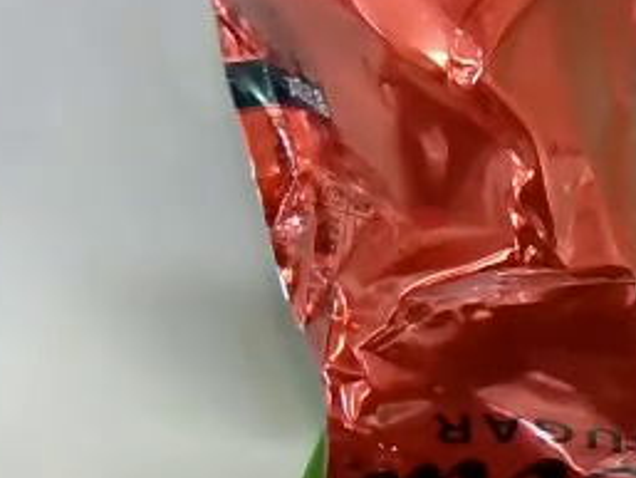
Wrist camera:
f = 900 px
> What depth does the camera see the point at column 342, row 330 at? I need it in m. Digits only.
0.11
> Work out whether the point at column 243, row 60 or the point at column 6, row 87 is the more distant one.
point at column 6, row 87
> What's the z-distance of the point at column 345, row 283 from the camera? I need it in m. Digits only.
0.11
